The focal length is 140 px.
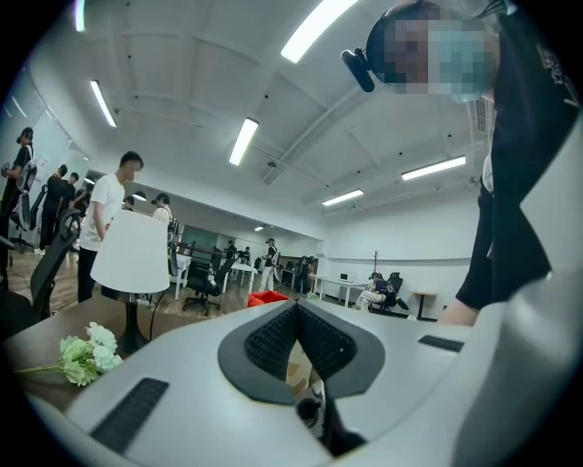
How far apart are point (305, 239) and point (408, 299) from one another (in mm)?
4491

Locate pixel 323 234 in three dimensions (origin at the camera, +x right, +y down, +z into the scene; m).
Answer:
(1.174, 0.112, 5.115)

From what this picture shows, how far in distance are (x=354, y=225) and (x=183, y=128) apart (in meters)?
5.653

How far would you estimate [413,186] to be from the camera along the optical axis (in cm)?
272.6

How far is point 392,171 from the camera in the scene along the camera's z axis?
2.483 m

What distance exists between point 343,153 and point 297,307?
3.361 m

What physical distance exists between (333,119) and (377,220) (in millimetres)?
3014

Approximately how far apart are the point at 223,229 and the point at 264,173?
2.617 meters

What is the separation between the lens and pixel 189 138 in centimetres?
268.4

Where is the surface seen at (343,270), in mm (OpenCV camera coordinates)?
(1680, 1269, 4282)

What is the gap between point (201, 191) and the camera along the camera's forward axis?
3.203 metres

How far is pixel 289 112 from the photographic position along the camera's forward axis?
2075mm

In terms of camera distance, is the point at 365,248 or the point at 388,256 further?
the point at 365,248

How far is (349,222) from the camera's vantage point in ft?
14.876

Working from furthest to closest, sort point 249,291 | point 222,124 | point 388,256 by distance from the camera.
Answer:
1. point 249,291
2. point 388,256
3. point 222,124

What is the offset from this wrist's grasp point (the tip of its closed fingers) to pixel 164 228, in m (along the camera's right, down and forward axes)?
(-0.371, -0.063, 0.197)

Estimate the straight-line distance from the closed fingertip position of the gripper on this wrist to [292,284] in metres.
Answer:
5.234

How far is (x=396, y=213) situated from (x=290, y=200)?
3.292 m

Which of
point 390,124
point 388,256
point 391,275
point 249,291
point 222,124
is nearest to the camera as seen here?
point 390,124

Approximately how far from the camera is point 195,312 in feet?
5.517

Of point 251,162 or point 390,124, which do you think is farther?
point 251,162

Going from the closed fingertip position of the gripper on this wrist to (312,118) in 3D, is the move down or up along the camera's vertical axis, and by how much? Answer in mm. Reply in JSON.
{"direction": "up", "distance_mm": 2169}

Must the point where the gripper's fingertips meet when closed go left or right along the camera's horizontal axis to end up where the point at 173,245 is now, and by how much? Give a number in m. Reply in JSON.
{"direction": "left", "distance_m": 1.700}

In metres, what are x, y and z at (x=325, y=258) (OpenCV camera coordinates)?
(1.200, 0.975, 4.892)

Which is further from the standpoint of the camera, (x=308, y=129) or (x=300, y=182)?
(x=300, y=182)

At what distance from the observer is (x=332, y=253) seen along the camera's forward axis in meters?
4.791

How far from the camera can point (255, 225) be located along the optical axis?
544.8cm
